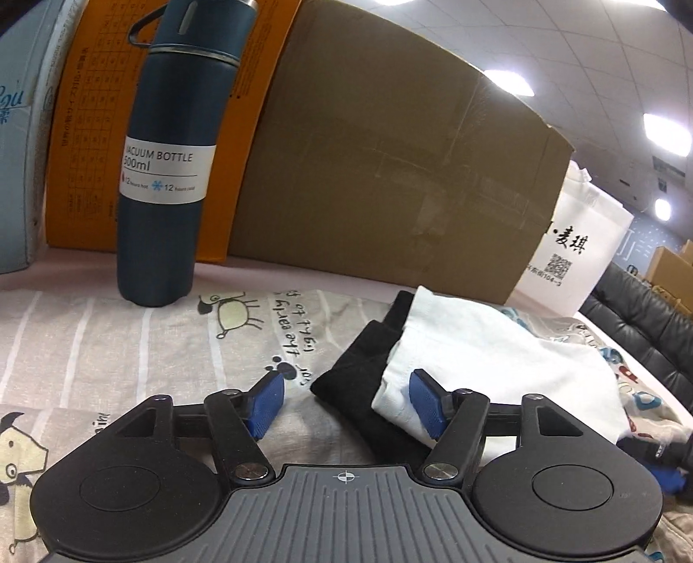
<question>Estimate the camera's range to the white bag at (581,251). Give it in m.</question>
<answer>about 0.479 metres</answer>
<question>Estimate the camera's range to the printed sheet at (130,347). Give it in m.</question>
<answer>about 0.160 metres</answer>
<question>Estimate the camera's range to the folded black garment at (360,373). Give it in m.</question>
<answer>about 0.155 metres</answer>
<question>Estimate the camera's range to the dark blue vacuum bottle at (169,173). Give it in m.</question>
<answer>about 0.165 metres</answer>
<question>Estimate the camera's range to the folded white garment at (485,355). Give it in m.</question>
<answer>about 0.215 metres</answer>
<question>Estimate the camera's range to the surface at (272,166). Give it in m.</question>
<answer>about 0.272 metres</answer>
